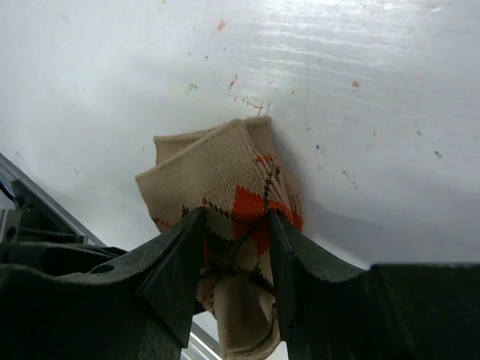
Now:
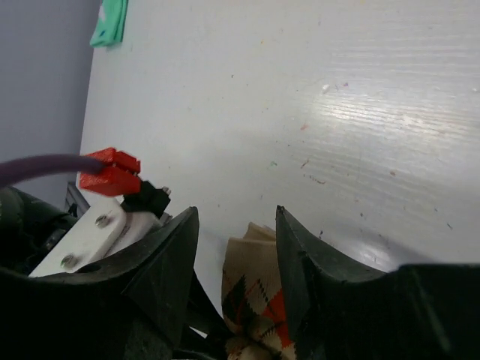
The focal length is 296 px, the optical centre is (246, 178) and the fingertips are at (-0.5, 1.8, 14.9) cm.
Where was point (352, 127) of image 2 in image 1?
[288, 18]
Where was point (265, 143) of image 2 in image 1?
[176, 58]
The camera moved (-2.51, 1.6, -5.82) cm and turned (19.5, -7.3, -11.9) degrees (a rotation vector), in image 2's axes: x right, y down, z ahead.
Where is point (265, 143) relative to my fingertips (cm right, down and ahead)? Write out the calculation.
Same point in image 1: (176, 58)
Lens distortion: small
Without the rotation = (176, 58) rotated by (-19.5, 7.3, 11.9) degrees = (232, 158)
Disparity in x = 232 - 265 = -33 px
Pixels from centre = 232 - 246 = -14 px
Depth = (focal length · move right - pixels from centre · move ahead) / disparity = (296 · (-2.51) - (-14) · (-5.82)) / (-33) = (-742.96 - 81.48) / (-33) = -824.44 / (-33) = 25.0 cm
Right of the camera = (x - centre x) · depth / focal length = (265 - 246) · 25.0 / 296 = 1.6 cm
Down from the camera = (y - centre y) · depth / focal length = (143 - 178) · 25.0 / 296 = -3.0 cm
Offset = (right, down, depth) - fingertips = (1.6, -3.0, 25.0) - (-0.5, 1.8, 14.9) = (2.1, -4.8, 10.1) cm
Between the fingers? no
